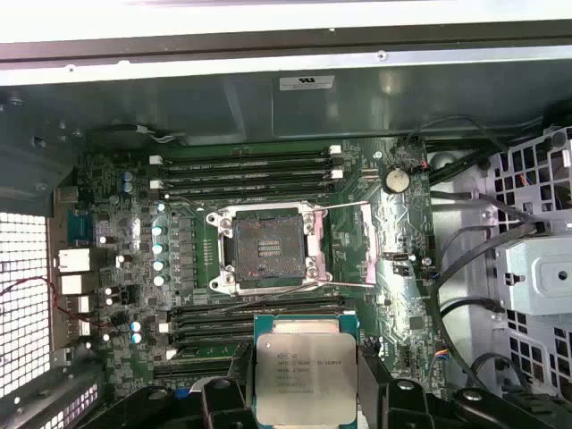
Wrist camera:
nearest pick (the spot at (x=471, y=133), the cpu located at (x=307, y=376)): cpu located at (x=307, y=376)
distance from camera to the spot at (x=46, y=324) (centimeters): 26
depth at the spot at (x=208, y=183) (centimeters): 32
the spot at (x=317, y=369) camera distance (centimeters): 15
